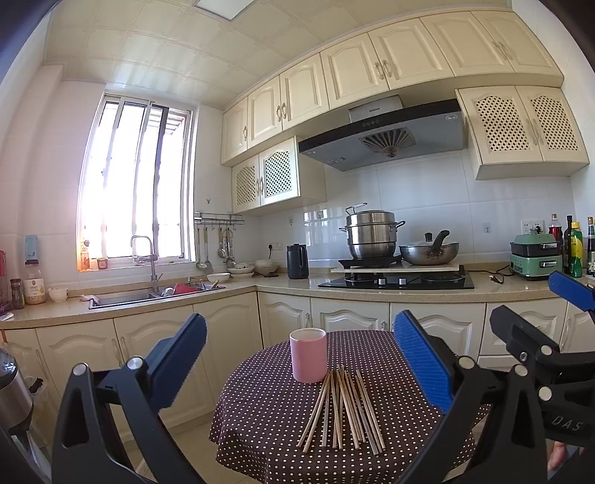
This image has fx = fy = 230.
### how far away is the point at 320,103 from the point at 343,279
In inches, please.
40.4 inches

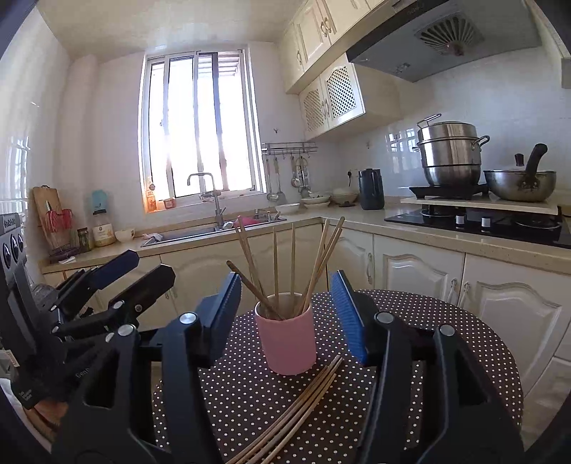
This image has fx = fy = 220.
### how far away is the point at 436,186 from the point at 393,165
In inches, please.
26.7 inches

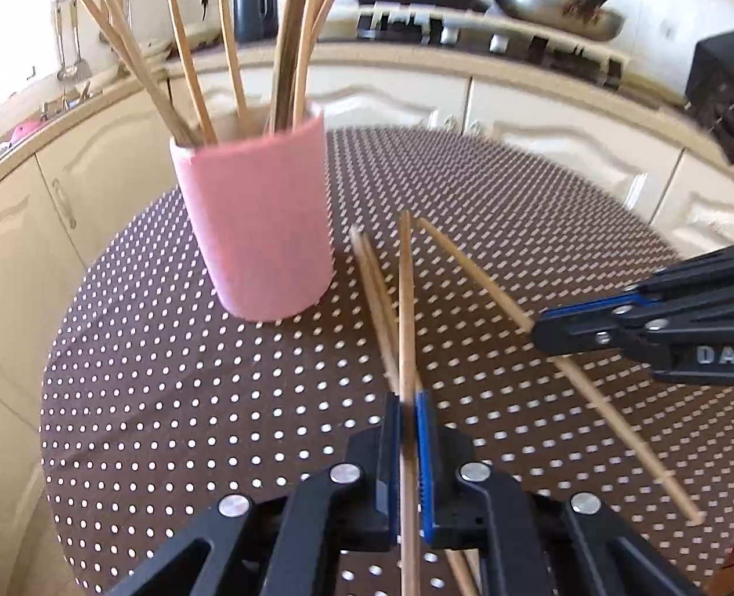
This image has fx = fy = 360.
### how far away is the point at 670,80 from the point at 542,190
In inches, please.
36.7 inches

